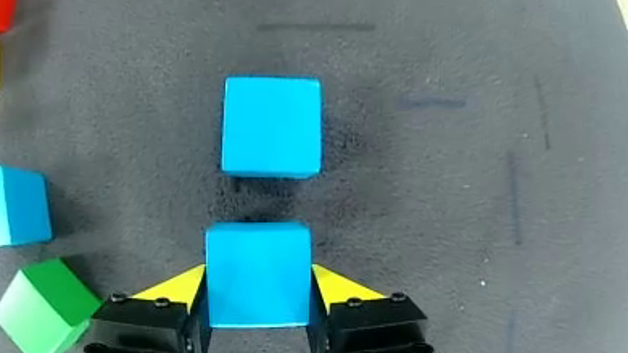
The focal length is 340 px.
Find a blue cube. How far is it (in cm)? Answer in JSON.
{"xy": [258, 274], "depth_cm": 9.0}
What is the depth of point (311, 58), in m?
0.139
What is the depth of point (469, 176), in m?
0.134
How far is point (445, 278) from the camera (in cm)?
12.7
